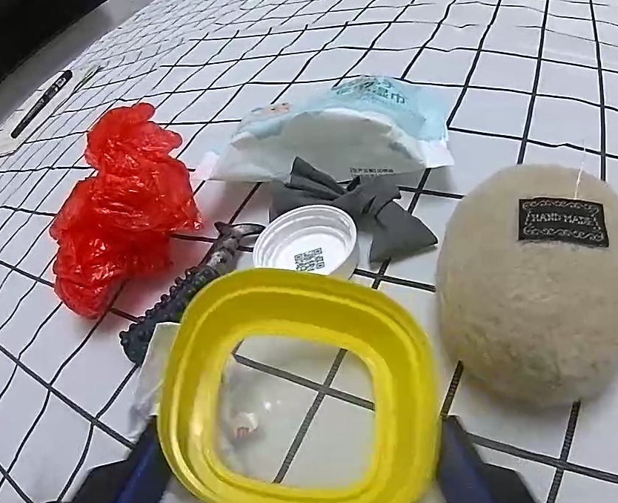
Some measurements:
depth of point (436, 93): 9.3 in
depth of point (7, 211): 12.8 in
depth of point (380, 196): 6.7 in
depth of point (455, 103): 8.9 in
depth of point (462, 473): 3.5 in
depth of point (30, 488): 5.6 in
